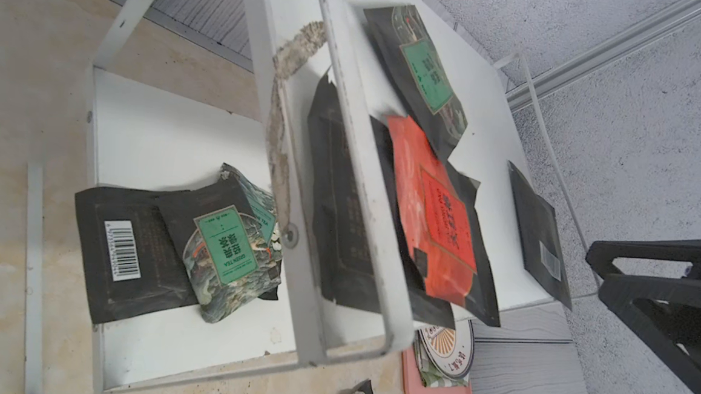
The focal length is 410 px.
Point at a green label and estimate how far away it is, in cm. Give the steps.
Location: (221, 226)
Edge pixels: (215, 211), (241, 277)
Apparent span = sqrt((241 - 215)^2 + (277 - 211)^2) = 71 px
Real span: about 4.9 cm
Depth = focal length * real span / apparent span = 410 * 4.9 / 71 = 28.3 cm
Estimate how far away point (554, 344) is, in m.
0.756
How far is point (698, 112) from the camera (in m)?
0.664
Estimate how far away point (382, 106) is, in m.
0.180
